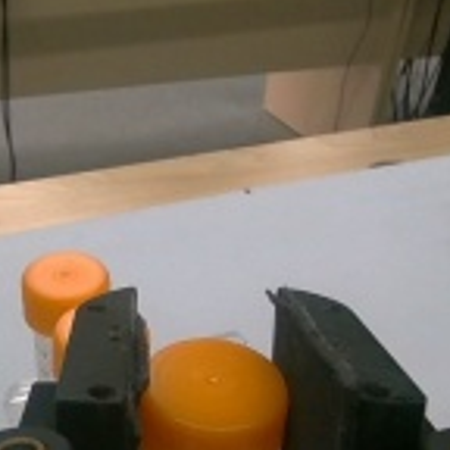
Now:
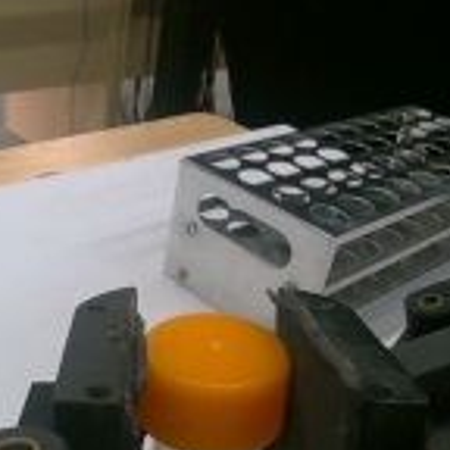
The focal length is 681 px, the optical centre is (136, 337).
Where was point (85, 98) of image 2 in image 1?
[357, 80]
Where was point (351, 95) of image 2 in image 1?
out of view
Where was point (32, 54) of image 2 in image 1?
[310, 33]
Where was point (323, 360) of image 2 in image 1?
on the gripper
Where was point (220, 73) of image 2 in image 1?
out of view
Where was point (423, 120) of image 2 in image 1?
out of view
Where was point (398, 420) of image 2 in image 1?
on the gripper
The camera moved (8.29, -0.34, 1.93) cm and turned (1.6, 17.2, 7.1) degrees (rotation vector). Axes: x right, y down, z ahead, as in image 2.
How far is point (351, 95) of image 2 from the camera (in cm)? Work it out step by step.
Same point in image 1: out of view, so can't triangulate
Estimated depth ~ 128.6 cm
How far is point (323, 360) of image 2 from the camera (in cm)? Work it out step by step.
Same point in image 1: it moves with the camera, so can't triangulate
Estimated depth ~ 8.4 cm
